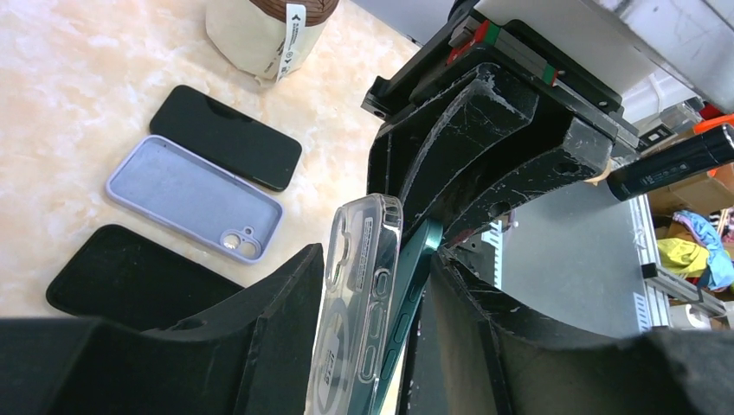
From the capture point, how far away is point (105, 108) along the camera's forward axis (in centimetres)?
35.3

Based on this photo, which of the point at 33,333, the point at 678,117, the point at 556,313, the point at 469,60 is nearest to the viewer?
the point at 33,333

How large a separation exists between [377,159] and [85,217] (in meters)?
0.276

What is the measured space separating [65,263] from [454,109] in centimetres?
33.4

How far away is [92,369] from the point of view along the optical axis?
0.034 m

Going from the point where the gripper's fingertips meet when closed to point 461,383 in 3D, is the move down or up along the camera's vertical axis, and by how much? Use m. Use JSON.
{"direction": "down", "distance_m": 0.024}

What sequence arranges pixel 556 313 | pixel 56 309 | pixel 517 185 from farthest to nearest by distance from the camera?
pixel 556 313
pixel 56 309
pixel 517 185

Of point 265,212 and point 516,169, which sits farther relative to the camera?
point 265,212

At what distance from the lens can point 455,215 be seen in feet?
0.519

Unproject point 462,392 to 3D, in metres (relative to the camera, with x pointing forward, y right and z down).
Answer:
(0.090, 0.022, 0.045)

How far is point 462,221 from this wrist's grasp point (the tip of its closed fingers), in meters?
0.042

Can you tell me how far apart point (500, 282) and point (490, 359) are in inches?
19.56

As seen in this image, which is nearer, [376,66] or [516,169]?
[516,169]

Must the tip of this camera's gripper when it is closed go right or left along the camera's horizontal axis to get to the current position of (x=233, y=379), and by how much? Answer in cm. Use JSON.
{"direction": "left", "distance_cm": 2.2}

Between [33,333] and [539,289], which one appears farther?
[539,289]

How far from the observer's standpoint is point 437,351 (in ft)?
1.446

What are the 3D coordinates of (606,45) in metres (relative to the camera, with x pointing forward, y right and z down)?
(0.111, 0.070, -0.049)

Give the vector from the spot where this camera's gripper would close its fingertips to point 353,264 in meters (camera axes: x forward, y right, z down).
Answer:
(0.004, -0.008, 0.004)

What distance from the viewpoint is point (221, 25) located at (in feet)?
1.347

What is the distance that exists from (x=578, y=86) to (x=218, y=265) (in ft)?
1.082

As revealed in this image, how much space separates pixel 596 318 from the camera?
0.610 metres

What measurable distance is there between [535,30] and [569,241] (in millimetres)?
618

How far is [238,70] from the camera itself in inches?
17.47

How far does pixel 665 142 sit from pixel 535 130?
0.879 m

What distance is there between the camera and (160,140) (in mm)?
361

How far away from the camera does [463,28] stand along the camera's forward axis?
0.392ft

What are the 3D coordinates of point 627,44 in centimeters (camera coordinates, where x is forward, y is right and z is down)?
(10.8, 7.5, -4.8)
